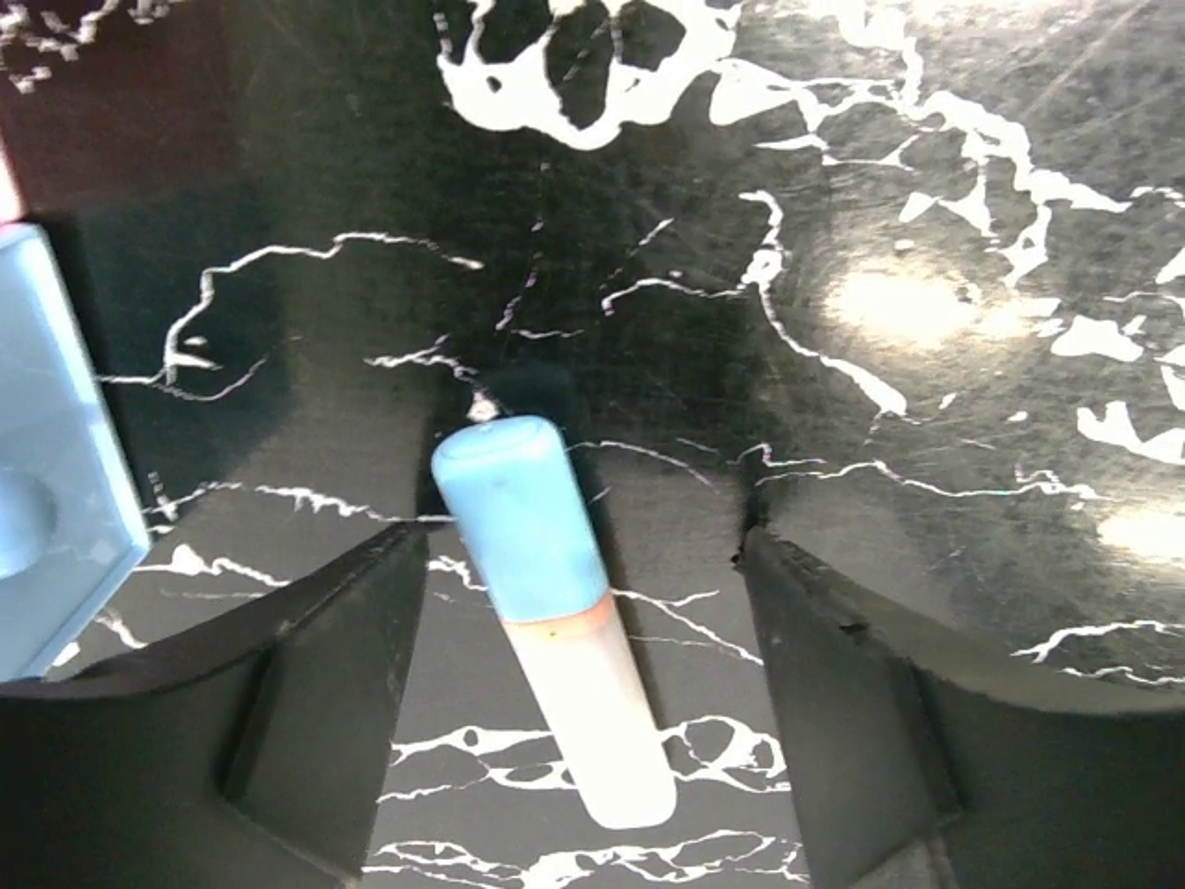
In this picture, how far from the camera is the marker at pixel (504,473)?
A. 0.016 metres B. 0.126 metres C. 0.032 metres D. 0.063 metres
B
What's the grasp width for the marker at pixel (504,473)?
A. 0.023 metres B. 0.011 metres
A
